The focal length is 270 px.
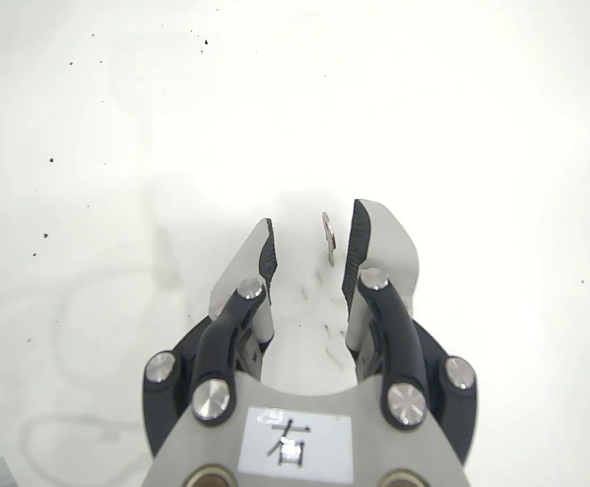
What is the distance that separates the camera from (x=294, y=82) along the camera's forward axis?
0.143m

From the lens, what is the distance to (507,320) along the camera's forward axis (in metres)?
0.160

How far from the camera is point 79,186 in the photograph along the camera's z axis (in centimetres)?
13.8

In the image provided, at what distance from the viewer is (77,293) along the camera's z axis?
0.463ft

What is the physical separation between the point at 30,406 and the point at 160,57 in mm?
211

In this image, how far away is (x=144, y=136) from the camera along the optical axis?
13.9 cm

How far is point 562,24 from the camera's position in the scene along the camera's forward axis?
0.509 ft

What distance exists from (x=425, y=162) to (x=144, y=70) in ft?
0.556

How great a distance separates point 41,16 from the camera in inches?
5.11

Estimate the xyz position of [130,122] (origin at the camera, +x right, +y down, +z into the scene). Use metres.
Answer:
(-0.090, -0.066, 0.138)

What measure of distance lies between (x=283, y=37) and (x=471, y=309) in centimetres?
19.5

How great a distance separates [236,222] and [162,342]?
0.076 metres

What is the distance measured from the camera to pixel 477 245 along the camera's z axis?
15.6cm

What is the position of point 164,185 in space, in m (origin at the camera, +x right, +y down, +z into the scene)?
(-0.070, -0.031, 0.141)

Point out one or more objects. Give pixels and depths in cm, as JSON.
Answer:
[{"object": "key", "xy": [331, 242], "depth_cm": 14.8}]
